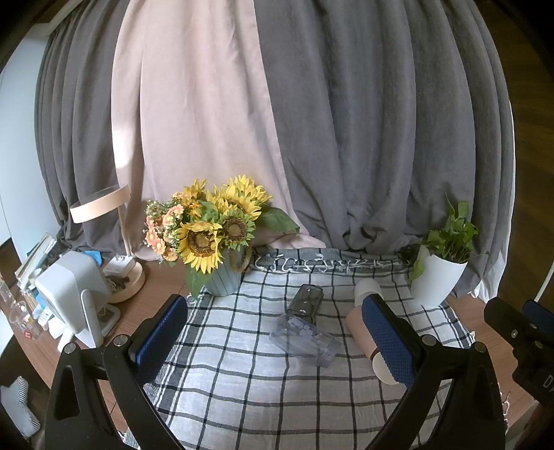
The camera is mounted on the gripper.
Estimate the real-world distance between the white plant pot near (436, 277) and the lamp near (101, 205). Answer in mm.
778 mm
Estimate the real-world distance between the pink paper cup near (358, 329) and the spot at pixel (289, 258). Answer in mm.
294 mm
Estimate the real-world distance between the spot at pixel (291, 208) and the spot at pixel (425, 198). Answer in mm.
398 mm
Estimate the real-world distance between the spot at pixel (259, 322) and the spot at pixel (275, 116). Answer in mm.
502 mm
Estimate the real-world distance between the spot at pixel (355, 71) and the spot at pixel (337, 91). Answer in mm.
68 mm
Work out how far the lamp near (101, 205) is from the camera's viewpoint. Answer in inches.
14.1 in
